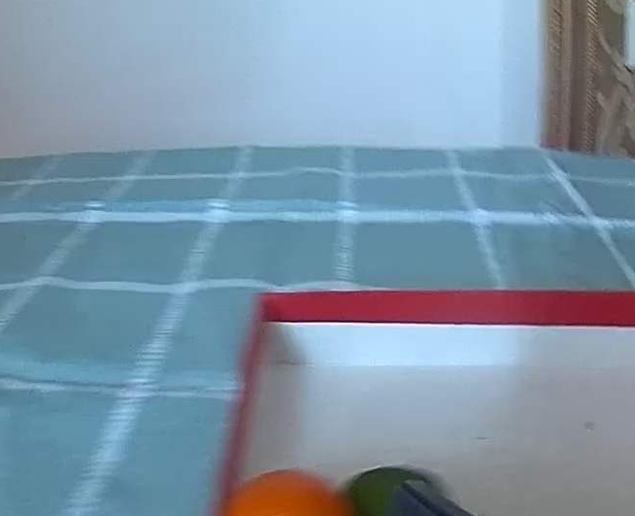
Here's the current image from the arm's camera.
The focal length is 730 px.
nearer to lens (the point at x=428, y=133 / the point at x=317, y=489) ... the point at x=317, y=489
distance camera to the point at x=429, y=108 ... 36 in
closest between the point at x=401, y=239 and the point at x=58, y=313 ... the point at x=58, y=313
